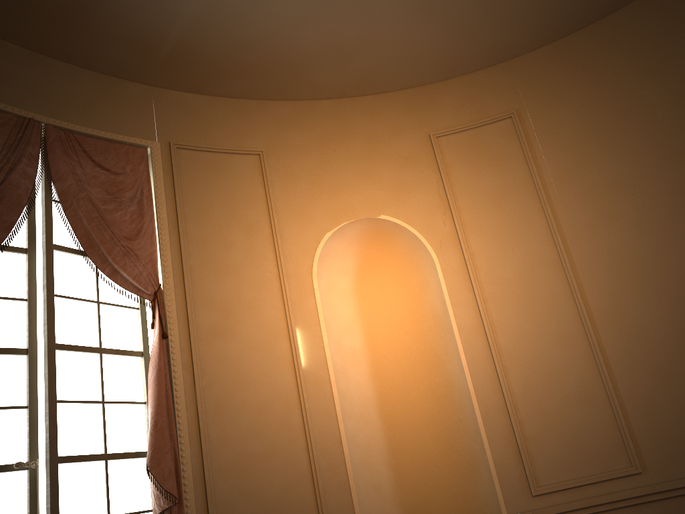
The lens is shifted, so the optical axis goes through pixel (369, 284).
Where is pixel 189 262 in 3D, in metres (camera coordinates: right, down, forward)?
(-1.19, -0.15, 3.92)

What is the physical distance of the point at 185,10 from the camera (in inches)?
149

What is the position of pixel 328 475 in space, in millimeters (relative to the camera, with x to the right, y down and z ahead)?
(-259, 1201, 3731)

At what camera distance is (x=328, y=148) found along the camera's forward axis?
15.4 ft

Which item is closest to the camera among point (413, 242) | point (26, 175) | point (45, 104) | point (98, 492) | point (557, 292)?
point (98, 492)

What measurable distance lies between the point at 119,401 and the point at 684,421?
3501mm

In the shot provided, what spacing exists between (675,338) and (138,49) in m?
4.07

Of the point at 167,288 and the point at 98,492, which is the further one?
the point at 167,288

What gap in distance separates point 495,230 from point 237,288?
76.7 inches

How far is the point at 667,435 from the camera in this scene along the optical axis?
3.79 meters

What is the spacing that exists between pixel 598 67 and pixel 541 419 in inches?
107

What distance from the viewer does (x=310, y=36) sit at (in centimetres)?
421

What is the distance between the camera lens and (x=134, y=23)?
12.4 ft

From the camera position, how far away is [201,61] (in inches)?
166

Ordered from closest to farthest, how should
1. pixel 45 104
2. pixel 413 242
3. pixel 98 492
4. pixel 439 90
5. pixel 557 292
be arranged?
pixel 98 492
pixel 45 104
pixel 557 292
pixel 413 242
pixel 439 90

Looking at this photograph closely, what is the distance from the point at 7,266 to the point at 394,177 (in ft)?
8.87

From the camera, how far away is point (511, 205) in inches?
178

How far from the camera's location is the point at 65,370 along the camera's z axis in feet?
10.9

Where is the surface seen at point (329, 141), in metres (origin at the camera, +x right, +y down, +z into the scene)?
(-0.32, -1.14, 4.73)

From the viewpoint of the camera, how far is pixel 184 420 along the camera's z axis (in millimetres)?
3490

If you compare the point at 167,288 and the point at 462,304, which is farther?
the point at 462,304

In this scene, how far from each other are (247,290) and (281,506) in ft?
4.60

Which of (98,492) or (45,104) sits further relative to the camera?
(45,104)
